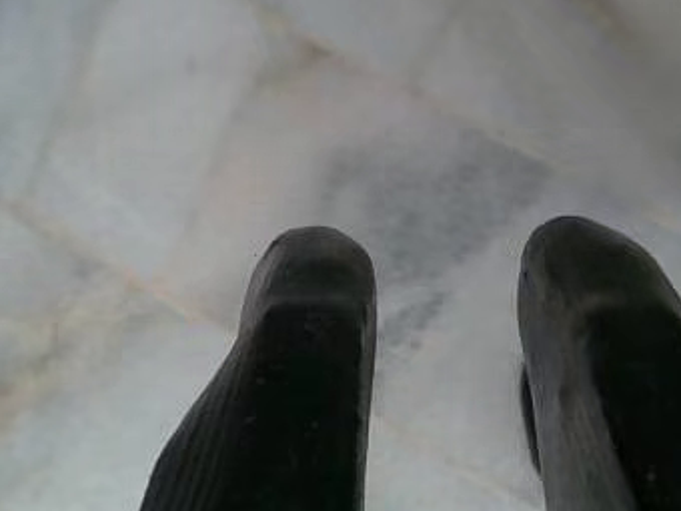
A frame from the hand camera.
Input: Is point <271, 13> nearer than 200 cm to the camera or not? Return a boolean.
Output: true
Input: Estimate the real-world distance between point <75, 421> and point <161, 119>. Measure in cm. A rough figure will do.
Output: 27 cm
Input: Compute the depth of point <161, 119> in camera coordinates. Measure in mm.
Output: 708 mm
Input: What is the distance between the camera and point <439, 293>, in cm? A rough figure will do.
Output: 67 cm
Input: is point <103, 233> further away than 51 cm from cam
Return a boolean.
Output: true
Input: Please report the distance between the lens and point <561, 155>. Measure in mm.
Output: 653 mm
